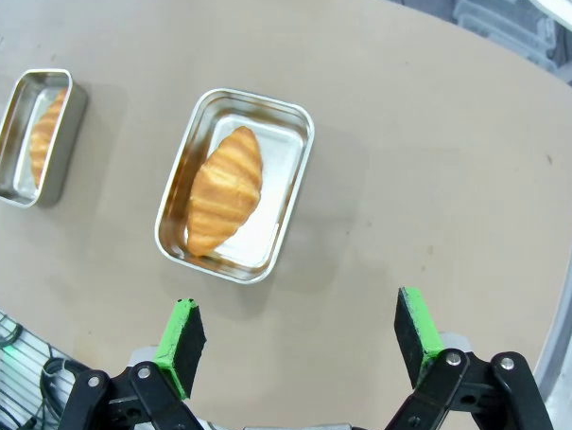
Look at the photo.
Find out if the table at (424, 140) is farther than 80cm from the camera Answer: no
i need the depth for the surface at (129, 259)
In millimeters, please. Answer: I'd say 388mm.
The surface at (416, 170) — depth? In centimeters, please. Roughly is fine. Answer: Roughly 38cm.
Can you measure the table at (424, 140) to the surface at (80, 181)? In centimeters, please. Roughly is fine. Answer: Around 44cm.
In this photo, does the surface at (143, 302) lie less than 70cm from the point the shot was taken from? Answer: yes
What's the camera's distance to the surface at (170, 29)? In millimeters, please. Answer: Depth: 405mm.
